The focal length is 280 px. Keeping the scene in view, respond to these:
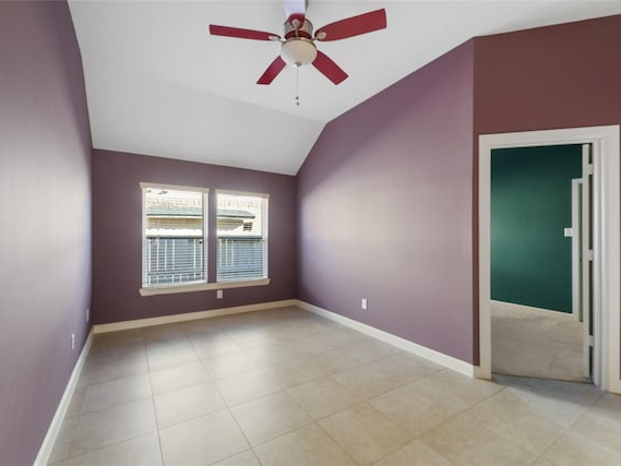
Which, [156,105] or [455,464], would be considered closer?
[455,464]

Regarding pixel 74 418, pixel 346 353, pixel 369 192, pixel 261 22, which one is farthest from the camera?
pixel 369 192

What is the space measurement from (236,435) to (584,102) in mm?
3705

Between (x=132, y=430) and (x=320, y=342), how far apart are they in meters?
2.05

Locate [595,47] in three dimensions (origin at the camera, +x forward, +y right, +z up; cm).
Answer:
(236, 232, 152)

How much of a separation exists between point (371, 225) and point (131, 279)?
3.42m

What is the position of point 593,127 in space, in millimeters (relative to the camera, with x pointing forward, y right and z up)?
(2370, 2320, 872)

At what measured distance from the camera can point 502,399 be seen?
2.22 m

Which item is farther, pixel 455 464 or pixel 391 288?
pixel 391 288

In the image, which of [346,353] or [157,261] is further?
[157,261]

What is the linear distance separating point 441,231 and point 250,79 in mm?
2629

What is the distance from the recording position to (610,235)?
2362 millimetres

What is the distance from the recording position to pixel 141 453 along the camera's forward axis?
1.61 meters

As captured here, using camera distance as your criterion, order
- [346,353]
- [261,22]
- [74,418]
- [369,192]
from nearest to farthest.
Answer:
1. [74,418]
2. [261,22]
3. [346,353]
4. [369,192]

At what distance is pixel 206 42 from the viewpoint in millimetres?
2453

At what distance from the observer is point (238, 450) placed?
65.4 inches

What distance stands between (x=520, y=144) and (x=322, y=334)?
294 cm

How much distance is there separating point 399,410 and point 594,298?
77.6 inches

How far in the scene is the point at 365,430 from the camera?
1.86 meters

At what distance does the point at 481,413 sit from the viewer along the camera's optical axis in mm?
2059

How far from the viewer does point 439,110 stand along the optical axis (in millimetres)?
2837

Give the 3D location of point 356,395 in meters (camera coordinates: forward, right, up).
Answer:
(2.26, 0.37, -1.32)

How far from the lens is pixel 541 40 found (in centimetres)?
245
